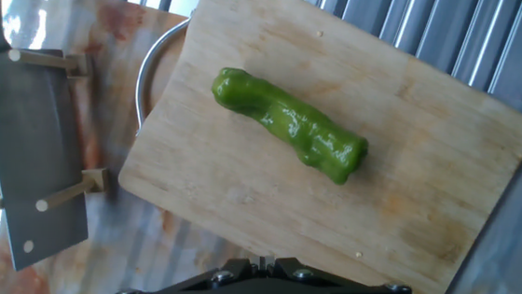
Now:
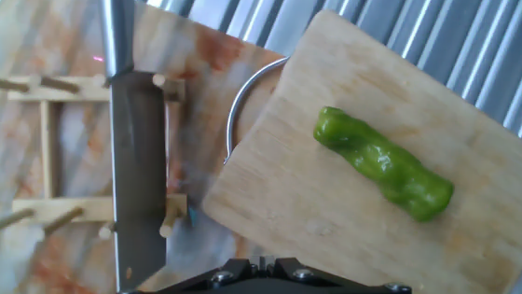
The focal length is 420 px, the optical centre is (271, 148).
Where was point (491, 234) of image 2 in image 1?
[436, 195]
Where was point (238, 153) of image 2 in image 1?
[147, 124]
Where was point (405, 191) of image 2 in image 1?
[312, 152]
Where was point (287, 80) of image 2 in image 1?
[190, 43]
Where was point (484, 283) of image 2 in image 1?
[432, 248]
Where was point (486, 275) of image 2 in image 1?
[433, 240]
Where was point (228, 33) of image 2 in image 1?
[129, 0]
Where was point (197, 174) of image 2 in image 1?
[114, 148]
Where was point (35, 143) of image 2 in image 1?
out of view
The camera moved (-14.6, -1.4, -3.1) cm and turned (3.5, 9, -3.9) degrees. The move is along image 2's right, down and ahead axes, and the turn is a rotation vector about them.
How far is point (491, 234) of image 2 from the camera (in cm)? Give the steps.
Match in image 1: (436, 195)
Lens distortion: small
Without the rotation = (436, 195) rotated by (-3.5, -9, 3.9) degrees = (361, 227)
Disparity in x = 361 - 491 = -130 px
Pixels from centre = 361 - 271 = 90 px
Depth = (focal length * move right - pixels from centre * move ahead) / disparity = (420 * (-14.6) - 90 * (-3.1)) / (-130) = (-6132 - (-279)) / (-130) = -5853 / (-130) = 45.0 cm
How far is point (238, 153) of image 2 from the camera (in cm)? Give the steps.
Match in image 1: (147, 124)
Lens distortion: small
Without the rotation = (147, 124) rotated by (-3.5, -9, 3.9) degrees = (73, 138)
Disparity in x = 73 - 238 = -165 px
Pixels from centre = 73 - 271 = -198 px
Depth = (focal length * move right - pixels from centre * move ahead) / disparity = (420 * (-14.6) - (-198) * (-3.1)) / (-165) = (-6132 - 613.8) / (-165) = -6745.8 / (-165) = 40.9 cm
